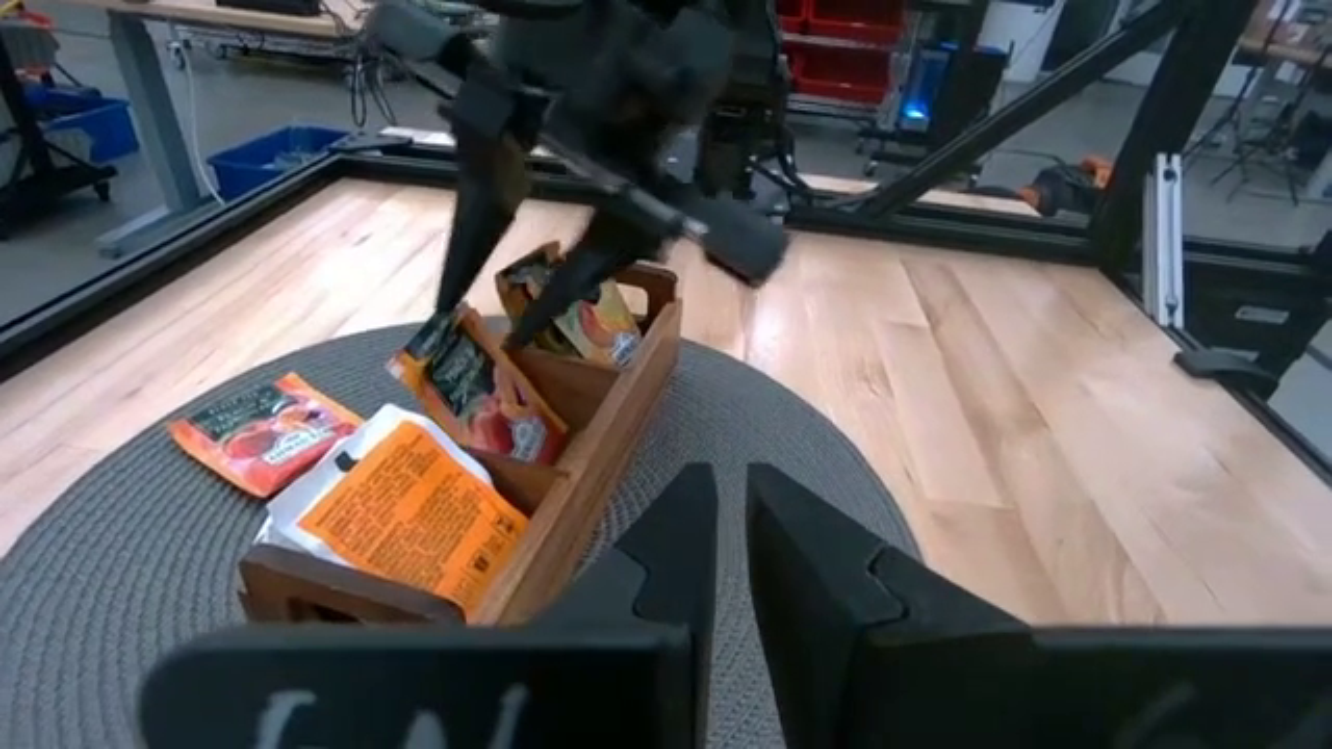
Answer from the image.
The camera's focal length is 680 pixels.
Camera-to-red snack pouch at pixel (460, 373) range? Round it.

Depth: 28 cm.

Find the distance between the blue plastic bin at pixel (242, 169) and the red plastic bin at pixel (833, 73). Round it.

About 298 cm, straight-line.

